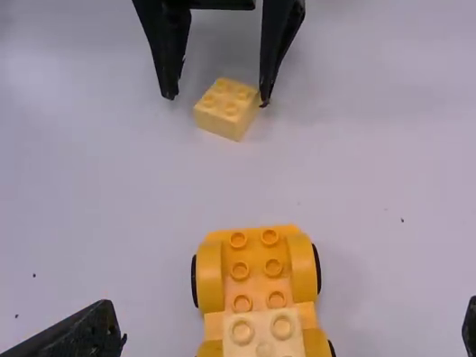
- the pale block near (262, 356) horizontal side vs hand: Left.
- range to the yellow car near (257, 280) from gripper tips: 3 inches.
- Cam view up-or-down from the gripper's centerline for the pale block near (262, 356): Down.
